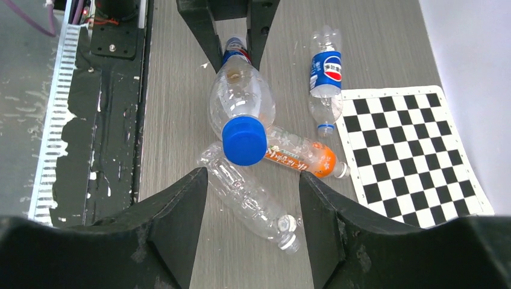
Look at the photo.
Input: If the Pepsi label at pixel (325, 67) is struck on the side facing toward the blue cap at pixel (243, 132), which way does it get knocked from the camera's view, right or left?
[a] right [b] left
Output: [a]
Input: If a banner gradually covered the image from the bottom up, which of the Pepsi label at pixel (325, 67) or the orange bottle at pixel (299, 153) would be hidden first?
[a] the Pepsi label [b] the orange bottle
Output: [b]
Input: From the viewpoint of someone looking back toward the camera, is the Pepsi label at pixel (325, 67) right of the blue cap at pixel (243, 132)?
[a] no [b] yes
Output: [a]
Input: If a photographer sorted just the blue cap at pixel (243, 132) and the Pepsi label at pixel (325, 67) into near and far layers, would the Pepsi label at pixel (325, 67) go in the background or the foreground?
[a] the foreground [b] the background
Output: [b]
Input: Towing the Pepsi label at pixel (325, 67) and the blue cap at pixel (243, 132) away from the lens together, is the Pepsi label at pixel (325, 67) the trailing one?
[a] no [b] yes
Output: [a]
